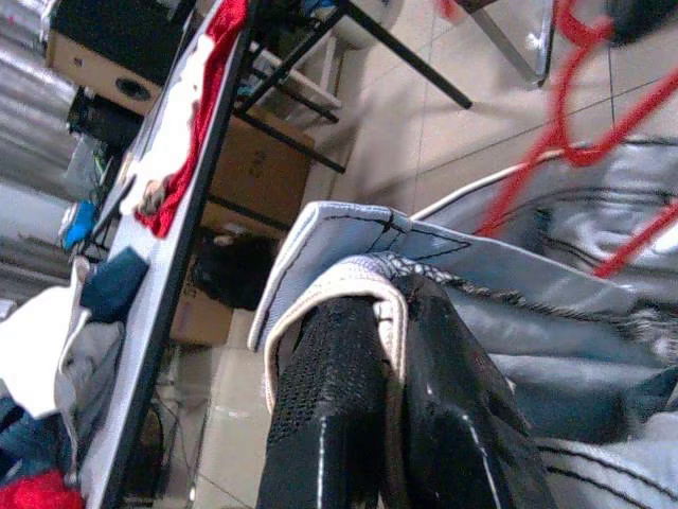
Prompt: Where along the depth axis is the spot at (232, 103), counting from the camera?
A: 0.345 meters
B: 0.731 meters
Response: B

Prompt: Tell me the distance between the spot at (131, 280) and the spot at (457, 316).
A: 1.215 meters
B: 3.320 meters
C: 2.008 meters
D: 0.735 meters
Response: D

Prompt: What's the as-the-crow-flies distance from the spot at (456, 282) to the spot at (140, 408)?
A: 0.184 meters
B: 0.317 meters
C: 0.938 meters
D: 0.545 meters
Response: D

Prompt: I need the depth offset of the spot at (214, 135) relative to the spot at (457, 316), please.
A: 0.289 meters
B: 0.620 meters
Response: B

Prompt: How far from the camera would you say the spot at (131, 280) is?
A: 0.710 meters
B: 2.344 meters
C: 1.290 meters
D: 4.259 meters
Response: A

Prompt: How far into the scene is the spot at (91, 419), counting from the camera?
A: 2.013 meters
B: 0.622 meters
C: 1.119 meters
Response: B

